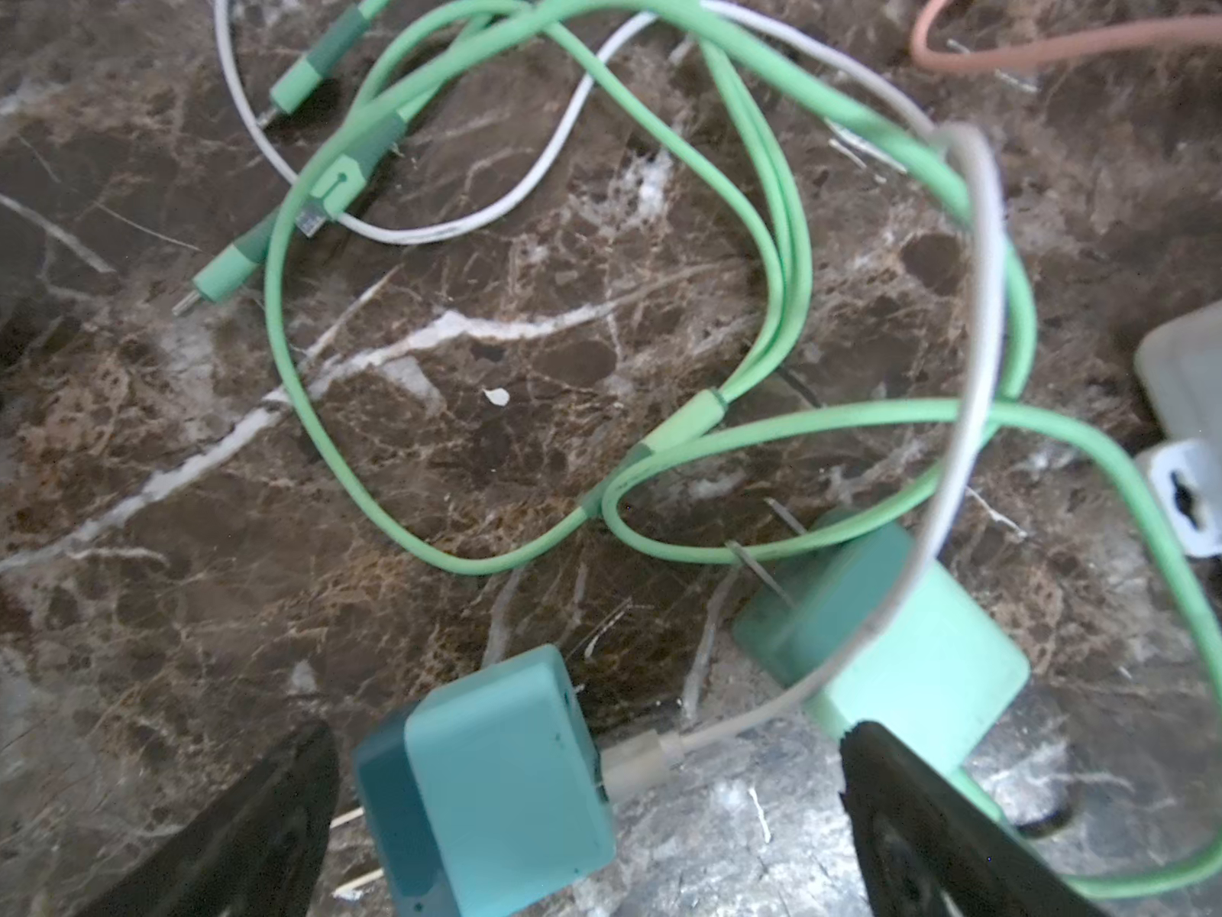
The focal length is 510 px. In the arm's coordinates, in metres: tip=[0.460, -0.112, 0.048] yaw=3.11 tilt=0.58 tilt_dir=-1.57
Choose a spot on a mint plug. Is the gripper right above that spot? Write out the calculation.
Mint plug: pixel (896, 650)
Going straight down, the gripper lands at: (588, 719)
Offset right in the picture ≈ 0.064 m
Offset up in the picture ≈ 0.015 m
Picture right, in the arm's axes = (cos(yaw), sin(yaw)) = (cos(3.11), sin(3.11)) = (-1.000, 0.032)
Picture up, in the arm's axes = (-sin(yaw), cos(yaw)) = (-0.032, -1.000)
Move = offset right · picture right + offset up · picture up = 0.064 · (-1.000, 0.032) + 0.015 · (-0.032, -1.000) = (-0.064, -0.013) m
Target = tip + move = (0.460, -0.112) + (-0.064, -0.013) = (0.396, -0.125) m
Length of the move = √((-0.064)² + (-0.013)²) = 0.065 m
Lined up (within 0.02 m)? 0.065 ≥ 0.02, so no
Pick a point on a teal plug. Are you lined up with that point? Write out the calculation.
Teal plug: pixel (493, 785)
Going straight down, the gripper lands at: (588, 719)
Offset right in the picture ≈ -0.019 m
Offset up in the picture ≈ -0.010 m
Picture right, in the arm's axes = (cos(yaw), sin(yaw)) = (cos(3.11), sin(3.11)) = (-1.000, 0.032)
Picture up, in the arm's axes = (-sin(yaw), cos(yaw)) = (-0.032, -1.000)
Move = offset right · picture right + offset up · picture up = -0.019 · (-1.000, 0.032) + (-0.010) · (-0.032, -1.000) = (0.019, 0.009) m
Target = tip + move = (0.460, -0.112) + (0.019, 0.009) = (0.479, -0.103) m
Length of the move = √(0.019² + 0.009²) = 0.021 m
Lined up (within 0.02 m)? 0.021 ≥ 0.02, so no
